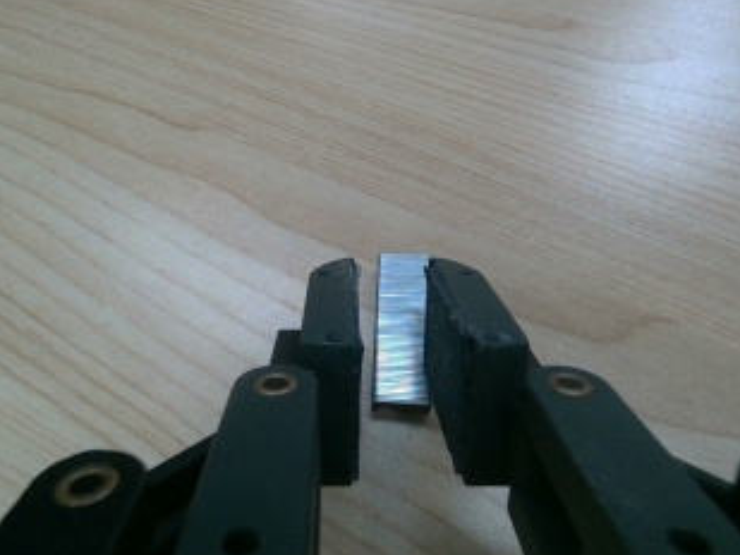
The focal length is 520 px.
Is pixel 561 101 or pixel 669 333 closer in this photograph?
pixel 669 333

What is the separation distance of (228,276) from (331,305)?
2.23 inches

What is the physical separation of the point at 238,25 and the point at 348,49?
0.134 feet

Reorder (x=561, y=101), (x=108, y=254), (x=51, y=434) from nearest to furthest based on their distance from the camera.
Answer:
(x=51, y=434) → (x=108, y=254) → (x=561, y=101)

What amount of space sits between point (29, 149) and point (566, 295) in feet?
0.518

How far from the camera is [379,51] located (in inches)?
6.74

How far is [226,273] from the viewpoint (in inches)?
5.16

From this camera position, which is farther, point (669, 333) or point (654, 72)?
point (654, 72)

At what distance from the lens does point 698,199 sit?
14.1cm

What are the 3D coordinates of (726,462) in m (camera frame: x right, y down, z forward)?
(0.073, 0.038, 0.109)

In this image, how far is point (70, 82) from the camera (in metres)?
0.166

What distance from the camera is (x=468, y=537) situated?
10.2 centimetres

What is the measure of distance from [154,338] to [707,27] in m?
0.197

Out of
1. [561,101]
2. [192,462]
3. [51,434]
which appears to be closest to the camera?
[192,462]

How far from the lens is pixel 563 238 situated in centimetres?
13.6

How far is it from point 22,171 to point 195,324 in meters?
0.077

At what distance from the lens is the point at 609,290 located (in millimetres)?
128

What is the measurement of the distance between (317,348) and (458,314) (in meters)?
0.022

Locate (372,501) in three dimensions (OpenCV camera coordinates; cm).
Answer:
(0.0, 4.5, 10.5)

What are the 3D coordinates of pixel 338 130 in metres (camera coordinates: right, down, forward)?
(-0.009, -0.044, 0.154)

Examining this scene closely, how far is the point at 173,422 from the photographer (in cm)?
11.3

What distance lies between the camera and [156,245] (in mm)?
136

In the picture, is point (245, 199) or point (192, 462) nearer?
point (192, 462)
